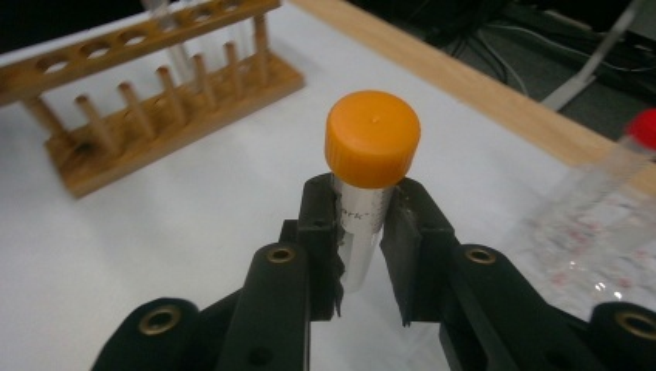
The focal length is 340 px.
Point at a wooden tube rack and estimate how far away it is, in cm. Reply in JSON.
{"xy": [99, 150], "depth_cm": 28.8}
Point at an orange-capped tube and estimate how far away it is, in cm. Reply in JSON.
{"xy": [372, 125], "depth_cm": 6.0}
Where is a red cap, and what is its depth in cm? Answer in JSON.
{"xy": [641, 129], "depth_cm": 16.7}
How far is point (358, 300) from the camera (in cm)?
23.1
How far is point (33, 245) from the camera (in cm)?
24.9
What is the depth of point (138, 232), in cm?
25.9
